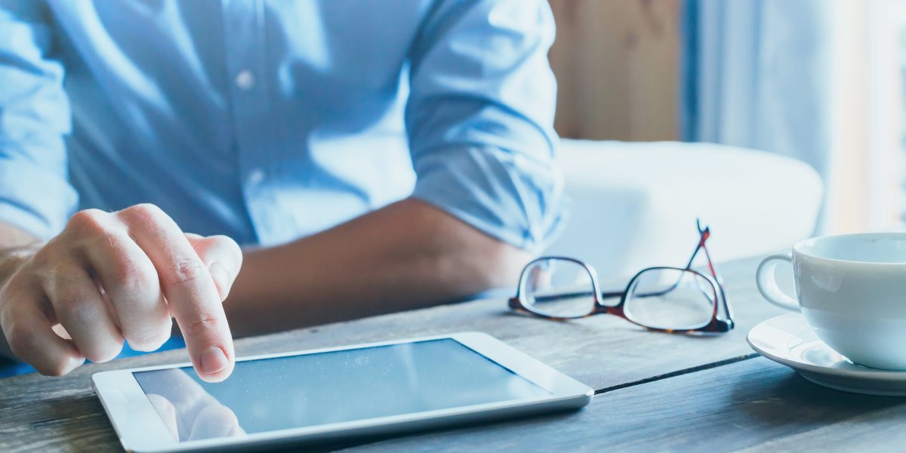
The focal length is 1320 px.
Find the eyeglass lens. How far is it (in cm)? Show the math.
Pixel: (670, 299)
Edge pixels: (626, 298), (715, 300)
Size in the image = sqrt((715 - 626)^2 + (300 - 298)^2) = 89 px
Actual size: about 5.3 cm
Distance from the camera = focal length * actual size / size in the image = 1320 * 5.3 / 89 = 78.6 cm
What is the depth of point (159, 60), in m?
0.96
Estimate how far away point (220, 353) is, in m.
0.61
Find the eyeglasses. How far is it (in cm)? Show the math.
Pixel: (638, 298)
Edge pixels: (516, 289), (728, 303)
Size in the image = sqrt((728 - 516)^2 + (303 - 289)^2) = 212 px
Actual size: about 12.7 cm
Distance from the camera = focal length * actual size / size in the image = 1320 * 12.7 / 212 = 79.1 cm
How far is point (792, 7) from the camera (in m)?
1.64
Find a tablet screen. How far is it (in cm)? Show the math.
Pixel: (329, 389)
Edge pixels: (155, 404), (550, 393)
Size in the image = sqrt((550 - 155)^2 + (404 - 393)^2) = 395 px
Actual size: about 18.5 cm
Distance from the camera = focal length * actual size / size in the image = 1320 * 18.5 / 395 = 61.8 cm
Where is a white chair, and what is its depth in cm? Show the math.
Pixel: (678, 194)
Edge pixels: (571, 204), (819, 199)
Size in the image = sqrt((819 - 571)^2 + (204 - 199)^2) = 248 px
Actual size: about 23.7 cm
Distance from the camera = focal length * actual size / size in the image = 1320 * 23.7 / 248 = 126.1 cm
